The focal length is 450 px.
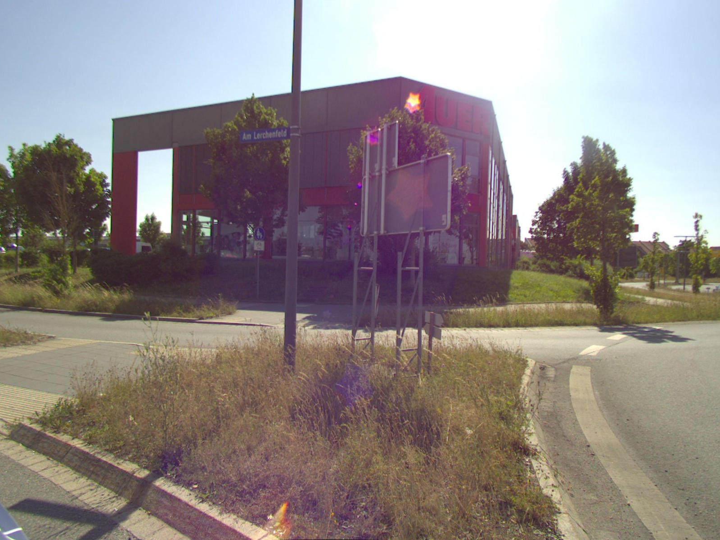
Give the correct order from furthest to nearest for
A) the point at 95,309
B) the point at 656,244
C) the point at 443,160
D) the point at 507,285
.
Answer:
the point at 656,244 → the point at 507,285 → the point at 95,309 → the point at 443,160

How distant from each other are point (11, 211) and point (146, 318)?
2176 cm

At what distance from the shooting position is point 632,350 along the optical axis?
8.91 m

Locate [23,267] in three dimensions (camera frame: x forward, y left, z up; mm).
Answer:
(32662, 25651, 211)

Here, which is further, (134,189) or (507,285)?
(134,189)

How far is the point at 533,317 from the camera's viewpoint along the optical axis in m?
13.5

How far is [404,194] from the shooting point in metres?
6.21

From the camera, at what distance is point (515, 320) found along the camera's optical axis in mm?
13376

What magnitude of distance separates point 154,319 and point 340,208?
65.0 ft

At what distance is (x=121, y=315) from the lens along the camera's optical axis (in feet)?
45.0

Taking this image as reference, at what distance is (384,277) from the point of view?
2362cm

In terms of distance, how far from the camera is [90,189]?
25598 mm

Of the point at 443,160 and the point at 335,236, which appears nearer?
the point at 443,160

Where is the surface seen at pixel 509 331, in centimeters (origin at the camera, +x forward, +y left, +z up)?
(1214, -392, -158)

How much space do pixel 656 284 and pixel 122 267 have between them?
45.6 m

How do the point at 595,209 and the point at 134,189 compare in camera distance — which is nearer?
the point at 595,209

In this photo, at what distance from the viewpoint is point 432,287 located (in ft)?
69.7

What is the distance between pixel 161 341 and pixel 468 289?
15195mm

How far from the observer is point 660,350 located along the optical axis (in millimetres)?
9101

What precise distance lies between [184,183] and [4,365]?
2747cm

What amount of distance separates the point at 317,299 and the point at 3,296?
473 inches

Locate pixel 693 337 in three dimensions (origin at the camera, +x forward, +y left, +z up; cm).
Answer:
(1104, -779, -154)

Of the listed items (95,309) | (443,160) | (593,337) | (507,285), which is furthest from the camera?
(507,285)
